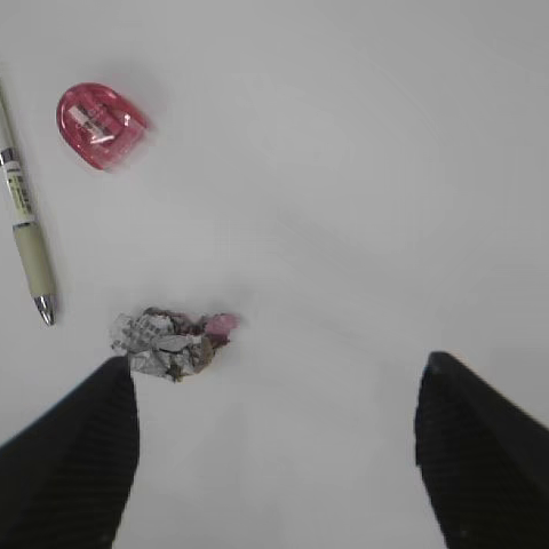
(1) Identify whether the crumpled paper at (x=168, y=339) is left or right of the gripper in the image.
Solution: left
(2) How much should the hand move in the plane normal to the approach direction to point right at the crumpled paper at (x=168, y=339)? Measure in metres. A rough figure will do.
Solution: left by 0.05 metres, down by 0.09 metres
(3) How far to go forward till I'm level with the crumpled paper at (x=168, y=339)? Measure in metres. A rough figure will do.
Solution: ~0.14 metres
